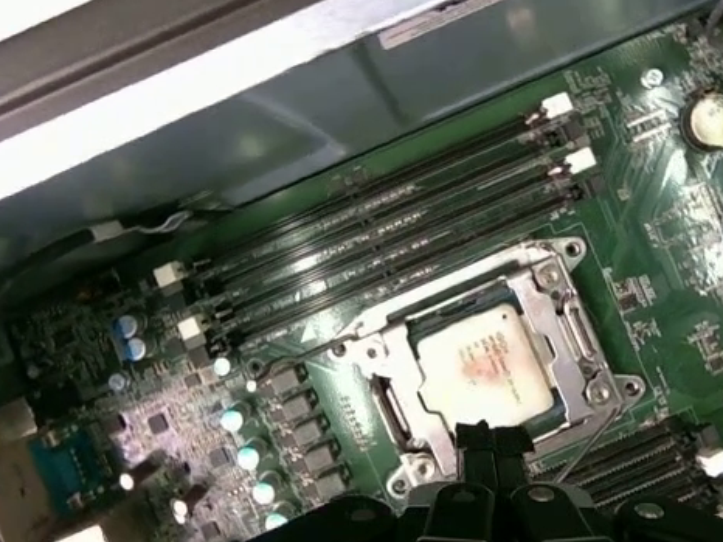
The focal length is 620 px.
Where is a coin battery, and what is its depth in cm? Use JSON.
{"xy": [714, 118], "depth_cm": 22.1}
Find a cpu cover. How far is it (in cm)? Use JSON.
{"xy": [574, 336], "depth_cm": 22.1}
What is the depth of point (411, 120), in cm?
21.1
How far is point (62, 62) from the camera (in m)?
0.08
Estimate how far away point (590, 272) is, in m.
0.23
